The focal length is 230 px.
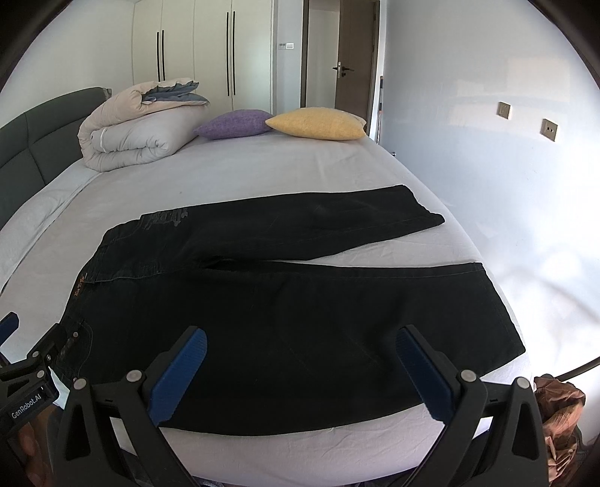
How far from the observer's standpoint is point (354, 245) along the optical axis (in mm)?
388

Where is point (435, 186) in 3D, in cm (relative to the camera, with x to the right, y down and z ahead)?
(105.6, -54.8, 149.9)

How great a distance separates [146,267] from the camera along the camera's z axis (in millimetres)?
332

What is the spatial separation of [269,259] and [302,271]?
56 millimetres

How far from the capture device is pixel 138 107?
68.2cm

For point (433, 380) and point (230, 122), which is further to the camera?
point (230, 122)

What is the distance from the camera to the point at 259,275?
1.098 feet

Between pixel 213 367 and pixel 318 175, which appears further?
pixel 318 175

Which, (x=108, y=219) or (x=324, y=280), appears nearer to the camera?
(x=324, y=280)

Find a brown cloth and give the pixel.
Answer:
(559, 408)

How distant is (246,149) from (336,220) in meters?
0.640

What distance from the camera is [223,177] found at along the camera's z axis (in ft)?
2.163

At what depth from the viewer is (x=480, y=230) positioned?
3.559 feet

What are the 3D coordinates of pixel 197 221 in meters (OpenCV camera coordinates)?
(-0.205, -0.073, 0.433)

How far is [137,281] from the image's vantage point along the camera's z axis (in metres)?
0.310

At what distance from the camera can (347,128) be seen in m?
0.890

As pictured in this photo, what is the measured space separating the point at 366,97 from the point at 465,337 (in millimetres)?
2527

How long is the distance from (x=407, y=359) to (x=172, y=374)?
4.16 inches
